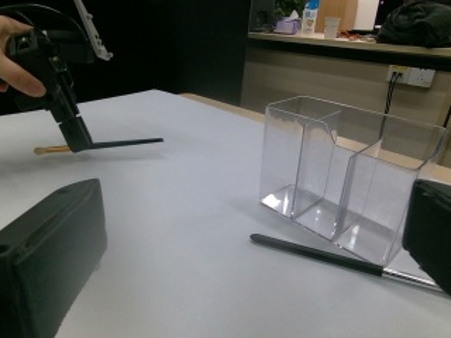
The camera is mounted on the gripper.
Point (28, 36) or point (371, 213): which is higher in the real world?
point (28, 36)
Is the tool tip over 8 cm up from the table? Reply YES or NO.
YES
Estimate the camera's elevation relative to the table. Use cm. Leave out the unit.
17.0
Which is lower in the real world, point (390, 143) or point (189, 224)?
point (189, 224)
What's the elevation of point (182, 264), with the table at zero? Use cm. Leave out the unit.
0.0
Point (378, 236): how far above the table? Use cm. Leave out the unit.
2.8
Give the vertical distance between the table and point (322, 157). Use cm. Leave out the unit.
7.3
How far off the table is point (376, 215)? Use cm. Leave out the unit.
4.4
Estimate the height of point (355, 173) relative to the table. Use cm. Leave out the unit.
7.0
